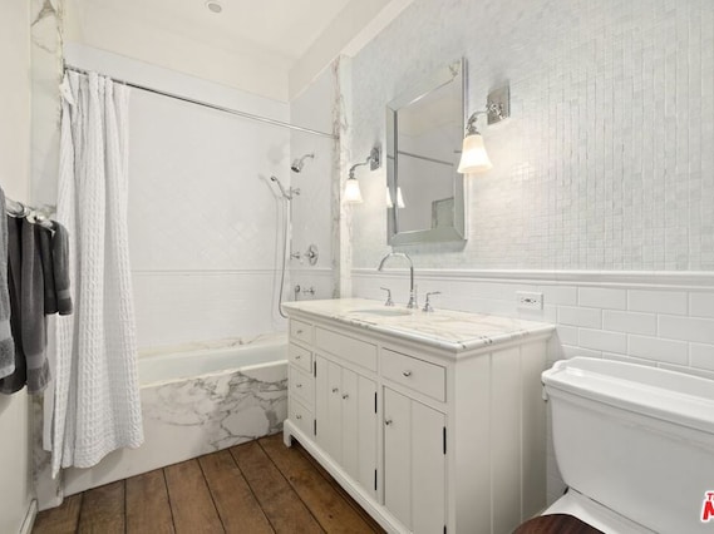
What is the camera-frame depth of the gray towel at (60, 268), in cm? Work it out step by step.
Edges: (59, 222), (64, 315)
Real size across the line of sight ≈ 30.2 cm
Size in pixels = √((64 − 59)² + (315 − 222)²) = 93 px
Focal length ≈ 340 px
Depth = focal length × real size ÷ size in pixels = 340 × 30.2 ÷ 93 = 110.4 cm
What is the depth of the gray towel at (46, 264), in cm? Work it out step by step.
Edges: (43, 227), (51, 314)
Real size across the line of sight ≈ 28.0 cm
Size in pixels = √((51 − 43)² + (314 − 227)²) = 87 px
Depth = focal length × real size ÷ size in pixels = 340 × 28.0 ÷ 87 = 109.4 cm
